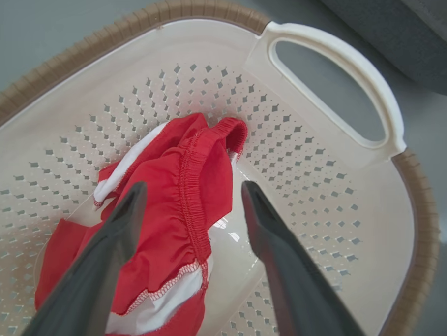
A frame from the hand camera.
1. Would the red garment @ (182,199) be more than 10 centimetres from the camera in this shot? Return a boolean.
true
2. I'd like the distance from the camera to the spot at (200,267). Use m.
0.171 metres
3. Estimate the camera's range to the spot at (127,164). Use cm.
20.4 centimetres
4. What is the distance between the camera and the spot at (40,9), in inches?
10.9 inches
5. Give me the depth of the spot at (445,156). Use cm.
40.4 centimetres
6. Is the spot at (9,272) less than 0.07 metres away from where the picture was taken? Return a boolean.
false
